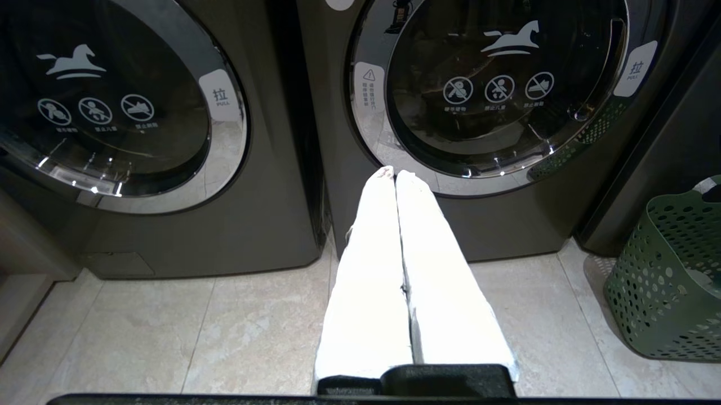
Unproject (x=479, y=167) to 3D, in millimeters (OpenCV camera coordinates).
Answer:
(257, -81, 804)

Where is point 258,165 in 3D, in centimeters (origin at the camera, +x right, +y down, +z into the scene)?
(-21.4, -8.3, 78.8)

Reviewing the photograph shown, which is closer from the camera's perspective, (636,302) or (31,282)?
(636,302)

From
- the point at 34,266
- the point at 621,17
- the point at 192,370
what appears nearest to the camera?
the point at 621,17

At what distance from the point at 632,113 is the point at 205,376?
1.100 metres

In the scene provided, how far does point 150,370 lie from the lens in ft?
2.984

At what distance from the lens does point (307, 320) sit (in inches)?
38.53

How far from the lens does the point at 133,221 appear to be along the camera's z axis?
0.875 meters

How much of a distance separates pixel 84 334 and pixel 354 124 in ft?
3.014

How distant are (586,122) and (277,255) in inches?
31.12

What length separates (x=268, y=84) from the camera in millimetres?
671

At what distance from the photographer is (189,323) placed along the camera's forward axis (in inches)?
38.68

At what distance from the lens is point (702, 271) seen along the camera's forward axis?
957mm

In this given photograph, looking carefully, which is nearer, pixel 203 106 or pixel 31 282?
pixel 203 106

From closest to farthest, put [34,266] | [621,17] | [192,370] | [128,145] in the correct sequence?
[621,17] → [128,145] → [192,370] → [34,266]

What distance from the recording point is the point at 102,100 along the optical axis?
0.657 m

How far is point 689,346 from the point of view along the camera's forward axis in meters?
0.783

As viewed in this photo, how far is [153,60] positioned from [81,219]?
1.600ft

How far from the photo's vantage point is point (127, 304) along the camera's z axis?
3.370 ft

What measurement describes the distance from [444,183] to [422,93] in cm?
21.5

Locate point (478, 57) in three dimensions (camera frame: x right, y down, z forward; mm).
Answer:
(200, -250, 628)

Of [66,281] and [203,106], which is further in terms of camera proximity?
[66,281]

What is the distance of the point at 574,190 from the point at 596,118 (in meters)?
0.212
